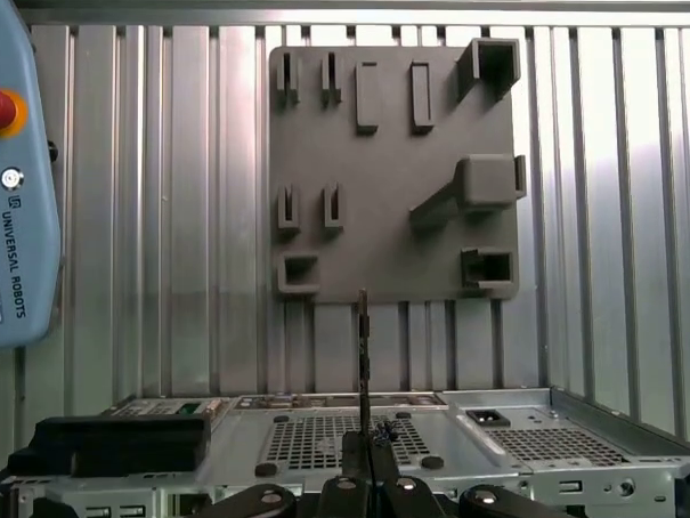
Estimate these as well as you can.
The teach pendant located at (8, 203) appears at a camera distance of 12.9 inches.
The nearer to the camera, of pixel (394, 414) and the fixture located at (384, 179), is pixel (394, 414).
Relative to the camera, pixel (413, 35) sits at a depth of 15.6 inches.
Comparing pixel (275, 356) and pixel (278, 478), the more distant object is pixel (275, 356).
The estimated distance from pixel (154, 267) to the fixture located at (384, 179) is 8.1 inches.
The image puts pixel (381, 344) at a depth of 14.9 inches.
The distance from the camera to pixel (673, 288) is 15.5 inches.
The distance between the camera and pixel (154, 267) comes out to 14.7 inches.
